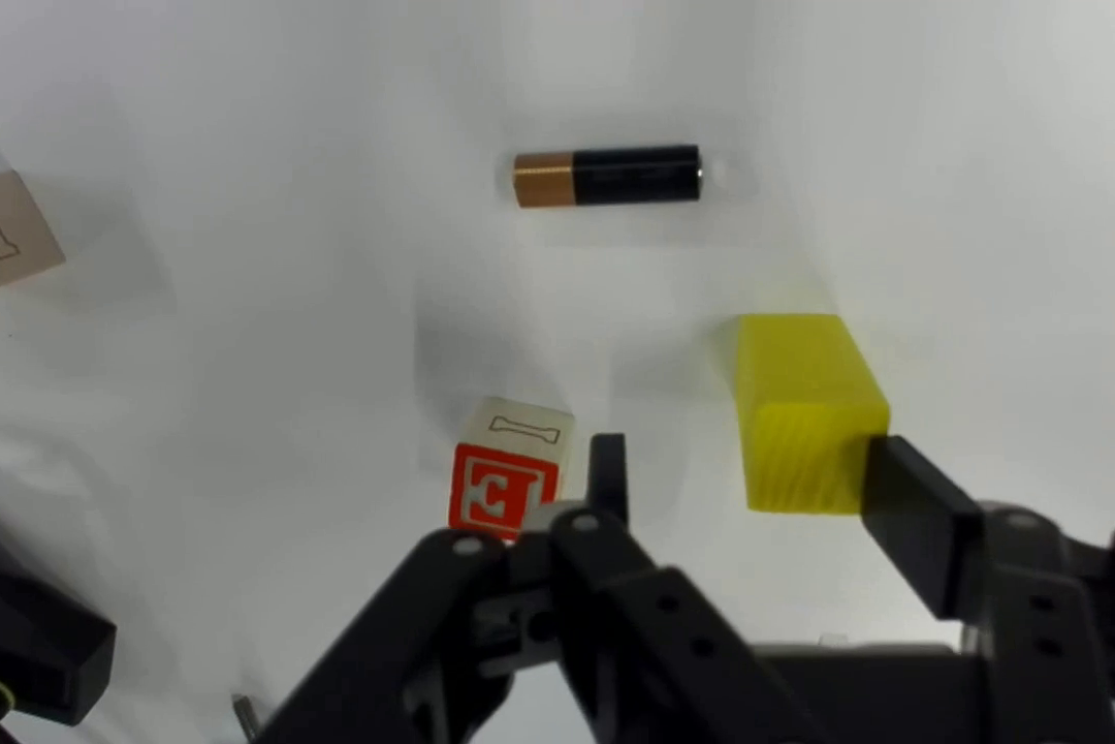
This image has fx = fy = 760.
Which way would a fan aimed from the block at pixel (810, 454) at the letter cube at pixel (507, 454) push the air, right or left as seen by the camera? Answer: left
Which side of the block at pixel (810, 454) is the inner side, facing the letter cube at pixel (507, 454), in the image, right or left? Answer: left
